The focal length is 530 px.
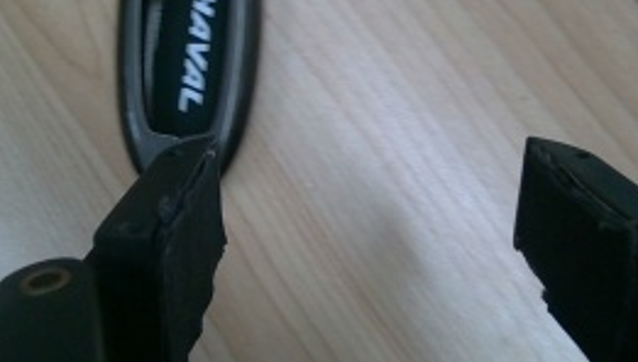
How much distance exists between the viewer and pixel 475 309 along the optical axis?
0.514 ft

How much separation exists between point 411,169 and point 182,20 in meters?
0.08

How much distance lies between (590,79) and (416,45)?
0.186 ft

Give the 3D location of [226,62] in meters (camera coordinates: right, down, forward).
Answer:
(-0.027, -0.034, 0.151)

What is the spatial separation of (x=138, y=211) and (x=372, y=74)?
10.5 cm

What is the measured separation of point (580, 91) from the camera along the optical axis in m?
0.17

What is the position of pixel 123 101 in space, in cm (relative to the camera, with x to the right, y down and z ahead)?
(-5.5, -2.3, 15.0)

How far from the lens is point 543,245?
3.13 inches

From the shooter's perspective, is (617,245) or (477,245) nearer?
(617,245)

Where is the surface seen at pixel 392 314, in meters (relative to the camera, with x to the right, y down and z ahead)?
(0.021, 0.038, 0.156)

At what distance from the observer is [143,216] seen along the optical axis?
76 mm

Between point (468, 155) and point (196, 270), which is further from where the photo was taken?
point (468, 155)

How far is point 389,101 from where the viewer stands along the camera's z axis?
0.16m

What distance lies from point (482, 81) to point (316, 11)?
0.06m

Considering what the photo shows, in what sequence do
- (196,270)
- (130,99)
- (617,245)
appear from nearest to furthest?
(617,245) → (196,270) → (130,99)

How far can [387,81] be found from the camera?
0.17 m

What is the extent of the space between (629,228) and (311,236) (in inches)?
4.09

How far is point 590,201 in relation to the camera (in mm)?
70

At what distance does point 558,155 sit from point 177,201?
0.06m

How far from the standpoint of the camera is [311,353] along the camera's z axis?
0.506ft

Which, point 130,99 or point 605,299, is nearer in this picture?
point 605,299

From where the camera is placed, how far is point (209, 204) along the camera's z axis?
9.3 cm

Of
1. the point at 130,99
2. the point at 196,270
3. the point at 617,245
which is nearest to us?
the point at 617,245
